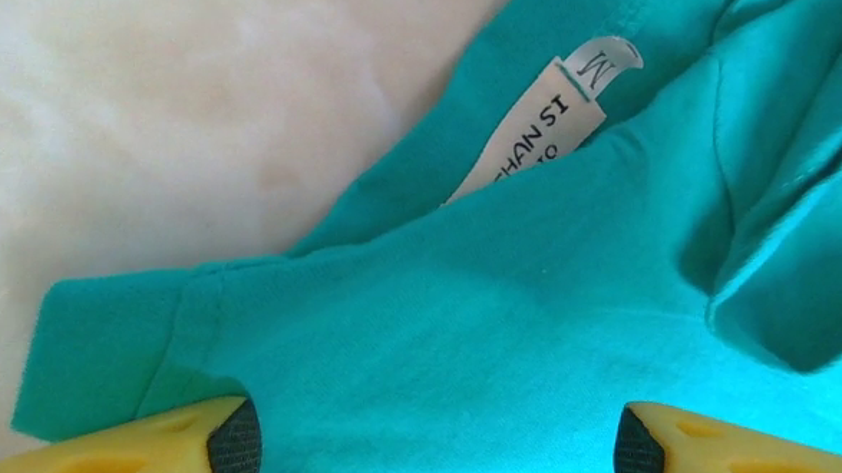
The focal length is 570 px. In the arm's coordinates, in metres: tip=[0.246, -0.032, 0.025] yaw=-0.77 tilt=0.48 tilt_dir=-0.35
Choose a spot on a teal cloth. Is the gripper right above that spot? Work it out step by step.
Teal cloth: at (438, 360)
Where the gripper would land: (418, 403)
Error right in the image ≈ 0.004 m
Error up in the image ≈ 0.008 m
Image right, in the arm's axes = (cos(yaw), sin(yaw)) = (cos(-0.77), sin(-0.77)) = (0.718, -0.696)
Image up, in the arm's axes = (-sin(yaw), cos(yaw)) = (0.696, 0.718)
Move = error right × image right + error up × image up = 0.004 × (0.718, -0.696) + 0.008 × (0.696, 0.718) = (0.008, 0.003) m
Target = tip + move = (0.246, -0.032) + (0.008, 0.003) = (0.254, -0.029) m
Length of the move = √(0.008² + 0.003²) = 0.009 m
Lined up (within 0.02 m)? 0.009 < 0.02, so yes
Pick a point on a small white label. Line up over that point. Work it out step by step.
Small white label: at (557, 115)
Where the gripper would land: (418, 403)
Error right in the image ≈ 0.028 m
Error up in the image ≈ 0.050 m
Image right, in the arm's axes = (cos(yaw), sin(yaw)) = (cos(-0.77), sin(-0.77)) = (0.718, -0.696)
Image up, in the arm's axes = (-sin(yaw), cos(yaw)) = (0.696, 0.718)
Move = error right × image right + error up × image up = 0.028 × (0.718, -0.696) + 0.050 × (0.696, 0.718) = (0.055, 0.016) m
Target = tip + move = (0.246, -0.032) + (0.055, 0.016) = (0.301, -0.016) m
Length of the move = √(0.055² + 0.016²) = 0.057 m
Lined up before moving (within 0.02 m)? 0.057 ≥ 0.02, so no
